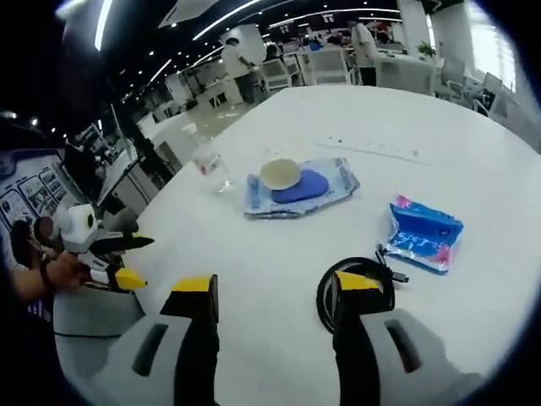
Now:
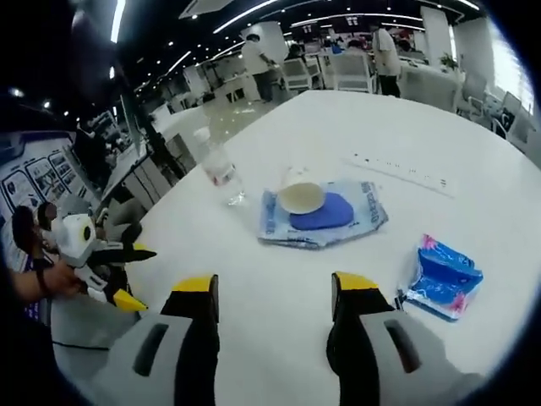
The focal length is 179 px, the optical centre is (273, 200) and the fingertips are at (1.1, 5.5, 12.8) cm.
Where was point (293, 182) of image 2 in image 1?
[272, 160]
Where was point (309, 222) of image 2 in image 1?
[289, 196]
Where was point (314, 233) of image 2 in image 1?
[293, 205]
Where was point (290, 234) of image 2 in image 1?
[273, 207]
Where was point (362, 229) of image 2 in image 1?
[337, 196]
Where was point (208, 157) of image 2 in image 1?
[196, 149]
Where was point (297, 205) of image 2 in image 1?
[278, 183]
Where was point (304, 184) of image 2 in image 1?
[282, 161]
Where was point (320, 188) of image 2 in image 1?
[295, 164]
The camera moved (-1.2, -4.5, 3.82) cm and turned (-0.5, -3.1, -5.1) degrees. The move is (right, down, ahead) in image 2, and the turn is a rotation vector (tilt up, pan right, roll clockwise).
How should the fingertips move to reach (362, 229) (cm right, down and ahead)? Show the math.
Same point in image 1: (337, 196)
Lens distortion: too large to triangulate
Depth ≈ 25.3 cm
Right of the camera ≈ 13.8 cm
Down from the camera ≈ 4.6 cm
Offset = (right, down, depth) - fingertips = (13.8, 4.6, 25.3) - (1.1, 5.5, 12.8) = (12.7, -0.9, 12.5) cm
Between the fingers? no
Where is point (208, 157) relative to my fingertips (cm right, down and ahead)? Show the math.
Same point in image 1: (196, 149)
Lens distortion: too large to triangulate
Depth ≈ 30.8 cm
Right of the camera ≈ -12.0 cm
Down from the camera ≈ -7.8 cm
Offset = (right, down, depth) - fingertips = (-12.0, -7.8, 30.8) - (1.1, 5.5, 12.8) = (-13.1, -13.3, 18.0) cm
Between the fingers? no
